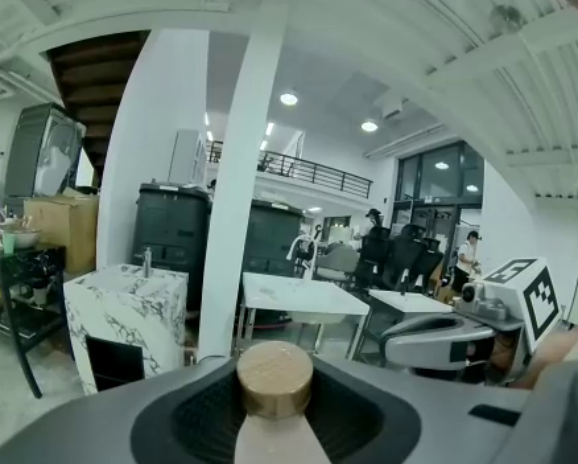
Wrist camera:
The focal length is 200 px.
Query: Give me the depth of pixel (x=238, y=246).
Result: 44.4 in.
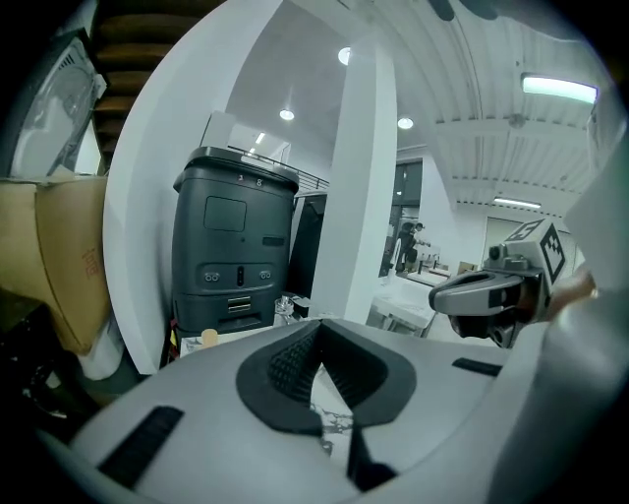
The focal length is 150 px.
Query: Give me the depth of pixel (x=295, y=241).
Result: 42.6 in.
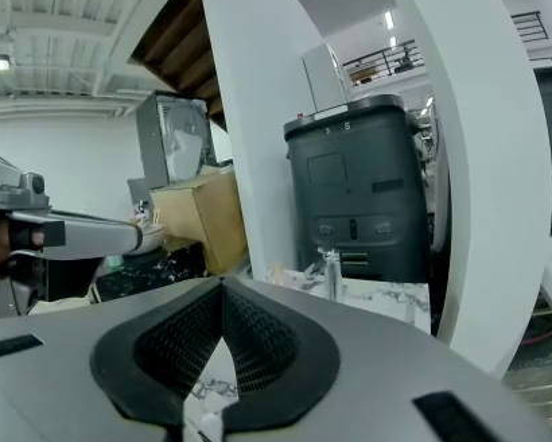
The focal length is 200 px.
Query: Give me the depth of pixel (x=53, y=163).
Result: 65.6 in.
